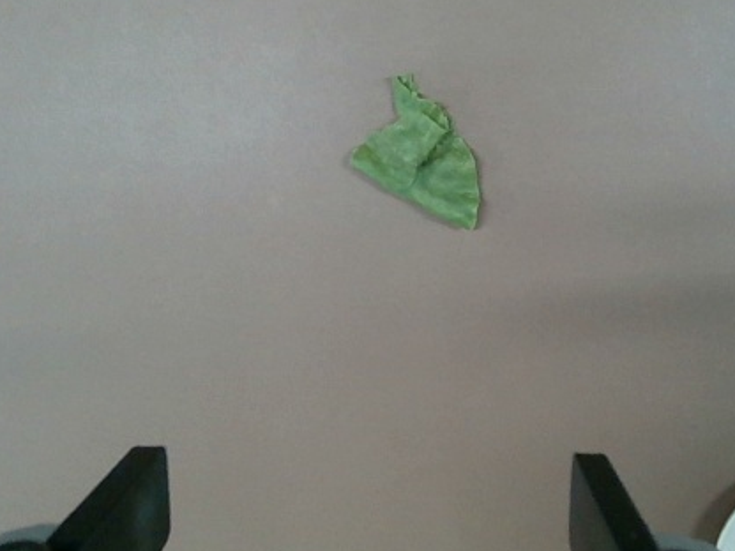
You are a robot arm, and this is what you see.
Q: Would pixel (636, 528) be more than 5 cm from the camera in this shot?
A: yes
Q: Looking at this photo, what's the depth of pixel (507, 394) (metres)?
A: roughly 0.621 m
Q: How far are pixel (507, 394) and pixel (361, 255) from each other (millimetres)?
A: roughly 183 mm
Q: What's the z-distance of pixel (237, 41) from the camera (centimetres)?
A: roughly 58.4 cm
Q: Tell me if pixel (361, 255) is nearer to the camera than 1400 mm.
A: yes
